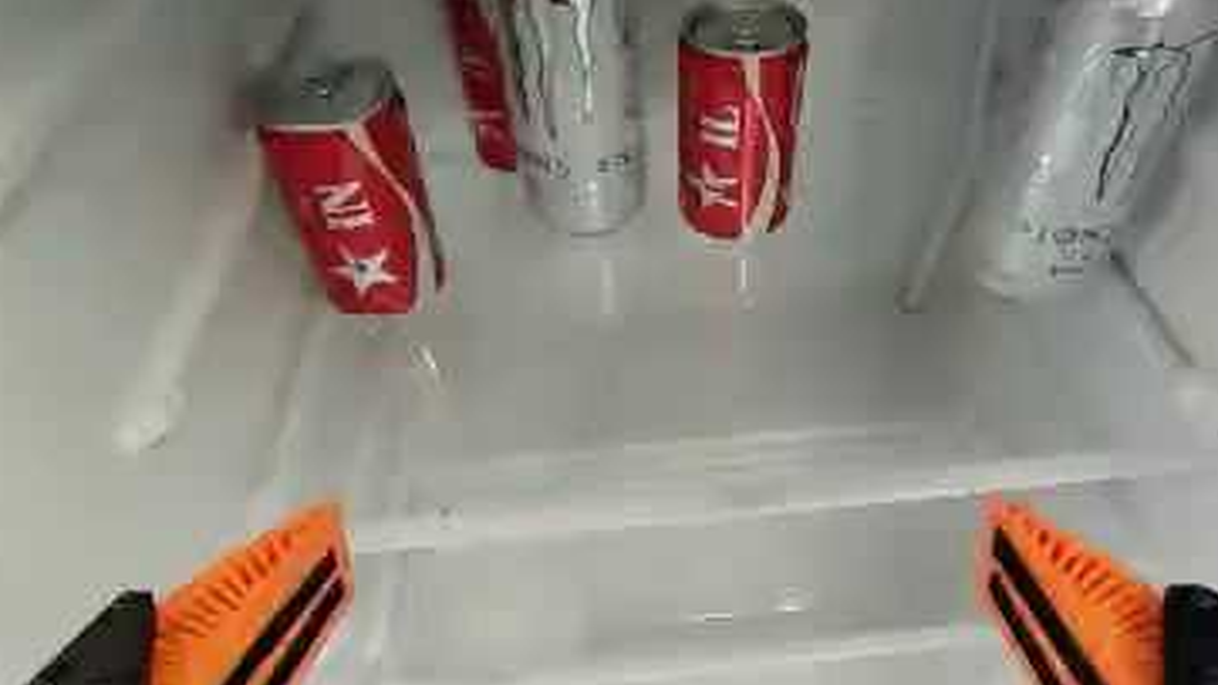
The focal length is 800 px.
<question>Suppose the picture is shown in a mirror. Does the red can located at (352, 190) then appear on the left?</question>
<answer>No.</answer>
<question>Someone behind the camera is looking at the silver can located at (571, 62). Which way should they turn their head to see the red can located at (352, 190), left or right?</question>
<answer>Left.</answer>
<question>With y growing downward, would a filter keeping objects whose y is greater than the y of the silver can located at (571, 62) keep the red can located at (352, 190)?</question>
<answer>Yes.</answer>
